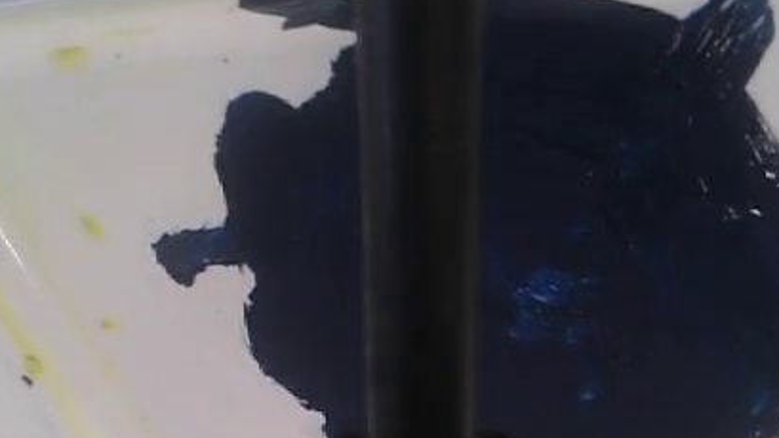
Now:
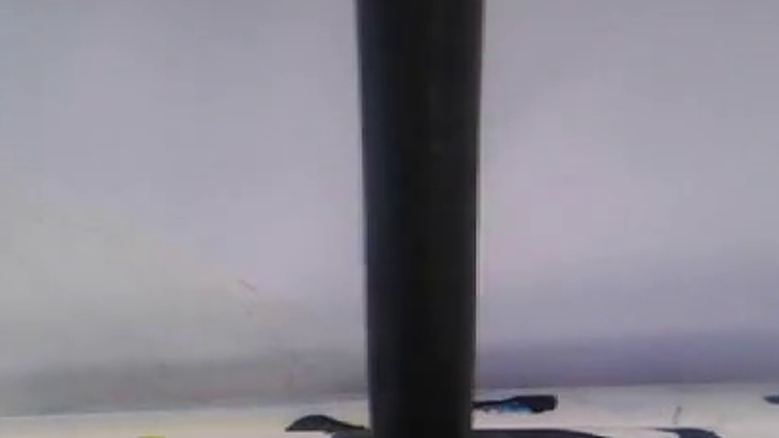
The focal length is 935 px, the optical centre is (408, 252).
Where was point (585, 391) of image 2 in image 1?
out of view
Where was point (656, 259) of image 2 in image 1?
out of view
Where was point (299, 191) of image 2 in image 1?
out of view
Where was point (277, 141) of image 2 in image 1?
out of view
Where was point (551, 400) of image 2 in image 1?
out of view
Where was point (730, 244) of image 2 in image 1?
out of view
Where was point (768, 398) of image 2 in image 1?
out of view
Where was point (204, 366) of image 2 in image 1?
out of view
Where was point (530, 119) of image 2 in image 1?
out of view
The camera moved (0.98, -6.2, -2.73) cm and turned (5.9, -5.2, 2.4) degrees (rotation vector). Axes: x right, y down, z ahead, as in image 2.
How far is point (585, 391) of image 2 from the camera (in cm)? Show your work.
Same point in image 1: out of view, so can't triangulate
Depth ≈ 16.6 cm
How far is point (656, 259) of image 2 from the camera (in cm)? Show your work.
Same point in image 1: out of view, so can't triangulate
Depth ≈ 15.5 cm
